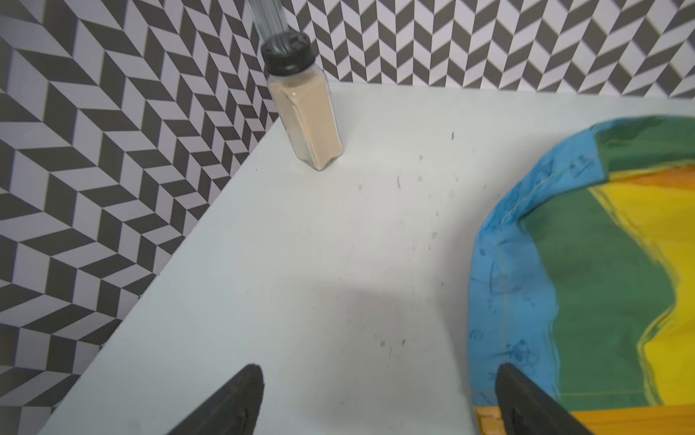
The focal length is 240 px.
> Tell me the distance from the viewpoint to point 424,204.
26.0 cm
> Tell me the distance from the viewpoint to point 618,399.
13.7 cm
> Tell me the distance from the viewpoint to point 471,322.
16.0 cm
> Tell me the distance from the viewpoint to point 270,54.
21.6 cm
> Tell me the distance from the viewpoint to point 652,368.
13.9 cm
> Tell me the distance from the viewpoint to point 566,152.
20.1 cm
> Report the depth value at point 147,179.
27.1 cm
